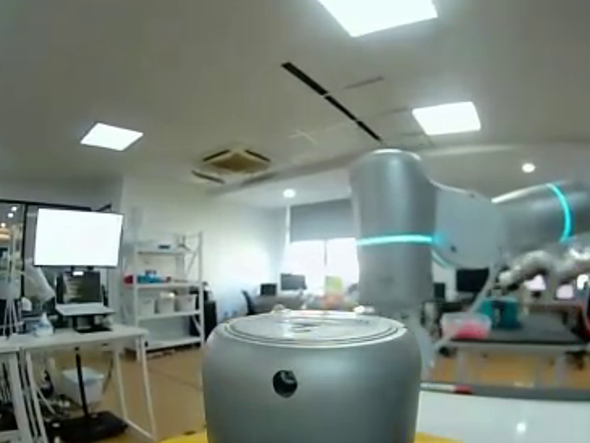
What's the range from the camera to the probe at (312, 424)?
6.0 centimeters
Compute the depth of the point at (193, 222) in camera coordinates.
533.9 centimeters
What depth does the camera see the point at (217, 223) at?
565.6 centimeters
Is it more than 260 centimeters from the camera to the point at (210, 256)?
yes
